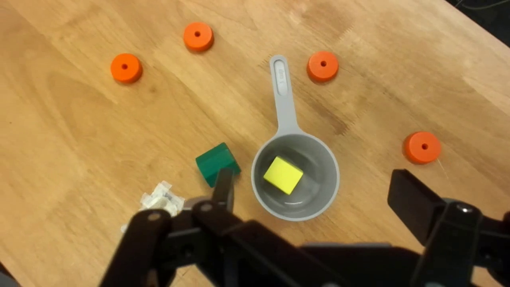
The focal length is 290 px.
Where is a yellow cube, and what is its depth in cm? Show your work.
Position in the image: (283, 175)
Opposite edges: (269, 166), (297, 184)
Span in pixels = √((297 − 269)² + (184 − 166)²) = 33 px
Actual span ≈ 3.4 cm
Depth = focal length × actual span ÷ span in pixels = 290 × 3.4 ÷ 33 = 29.9 cm
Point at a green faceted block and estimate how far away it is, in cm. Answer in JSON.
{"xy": [216, 161], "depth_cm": 30.8}
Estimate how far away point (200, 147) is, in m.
0.35
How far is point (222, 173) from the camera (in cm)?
14.7
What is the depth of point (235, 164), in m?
0.31
